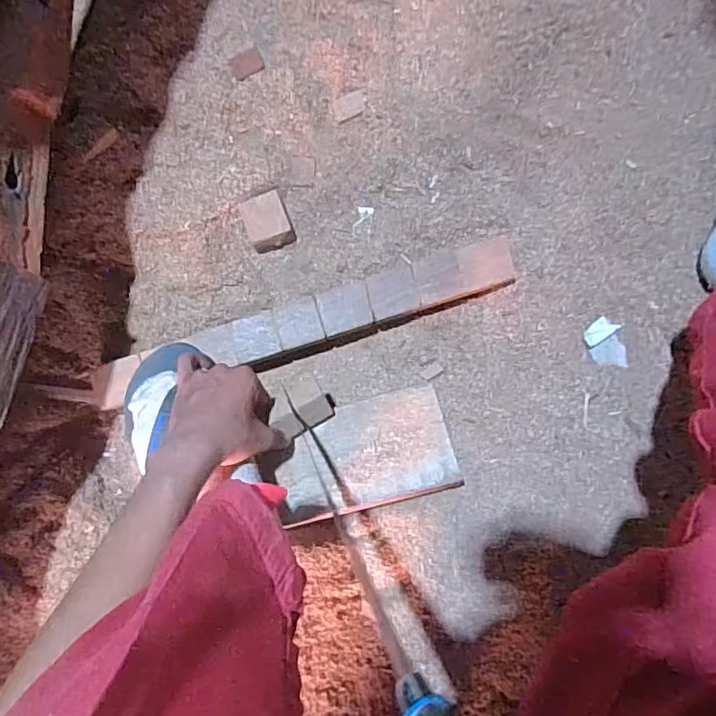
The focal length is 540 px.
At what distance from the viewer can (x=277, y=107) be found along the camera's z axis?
2.311 ft

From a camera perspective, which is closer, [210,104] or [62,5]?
[62,5]

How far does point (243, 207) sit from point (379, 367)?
0.253m

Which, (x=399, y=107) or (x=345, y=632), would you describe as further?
(x=399, y=107)

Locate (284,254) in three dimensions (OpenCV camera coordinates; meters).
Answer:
(-0.091, -0.126, 0.674)

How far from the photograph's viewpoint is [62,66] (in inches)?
20.61

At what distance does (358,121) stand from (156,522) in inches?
21.14

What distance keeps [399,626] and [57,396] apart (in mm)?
495

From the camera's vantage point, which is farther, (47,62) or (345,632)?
(345,632)

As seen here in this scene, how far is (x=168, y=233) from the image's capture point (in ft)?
2.211

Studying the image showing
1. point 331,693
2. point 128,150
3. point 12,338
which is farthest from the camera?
point 128,150

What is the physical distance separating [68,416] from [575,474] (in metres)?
0.610

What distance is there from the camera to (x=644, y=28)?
0.708 meters

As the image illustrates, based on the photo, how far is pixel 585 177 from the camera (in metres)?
0.679

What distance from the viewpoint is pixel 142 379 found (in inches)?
21.89

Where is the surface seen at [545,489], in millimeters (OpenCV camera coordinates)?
(211, 150, 622)

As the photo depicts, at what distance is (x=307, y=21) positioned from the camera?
0.721m

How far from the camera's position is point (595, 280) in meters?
0.658

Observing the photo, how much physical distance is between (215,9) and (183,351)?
0.462 metres

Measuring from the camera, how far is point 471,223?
2.174 feet

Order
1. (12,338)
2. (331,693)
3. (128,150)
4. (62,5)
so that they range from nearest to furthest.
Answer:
(12,338)
(62,5)
(331,693)
(128,150)

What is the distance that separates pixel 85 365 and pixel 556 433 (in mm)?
570

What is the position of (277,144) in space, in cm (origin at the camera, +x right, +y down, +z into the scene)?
(-10.2, -26.4, 69.3)
